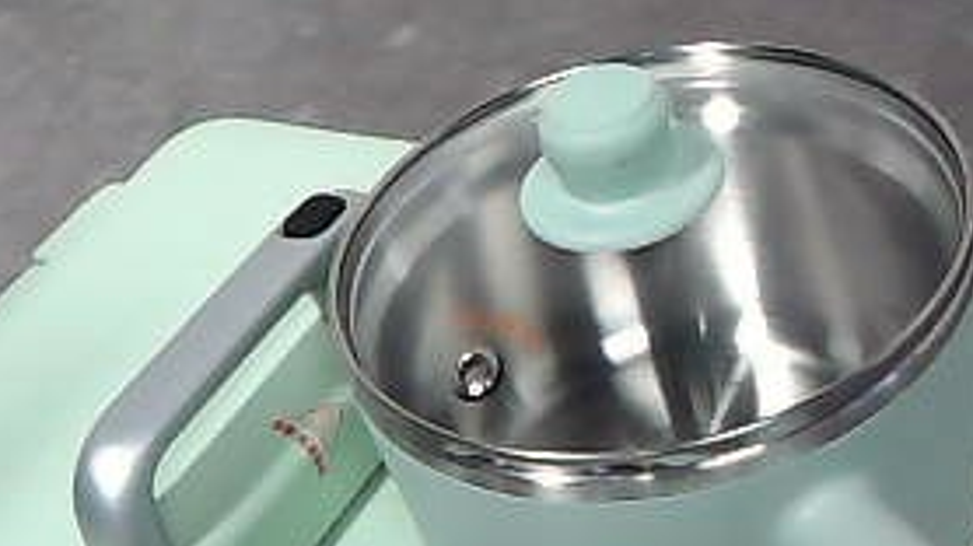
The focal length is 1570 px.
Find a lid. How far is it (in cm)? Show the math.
Position in the image: (670, 264)
Endpoints: (356, 361), (969, 175)
Size in pixels = sqrt((969 - 356)^2 + (361 - 175)^2) = 641 px
Actual size ≈ 15.0 cm
Depth = focal length * actual size / size in pixels = 1570 * 15.0 / 641 = 36.7 cm
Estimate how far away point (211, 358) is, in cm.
44.5
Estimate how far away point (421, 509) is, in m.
0.40
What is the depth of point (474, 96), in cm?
72.9
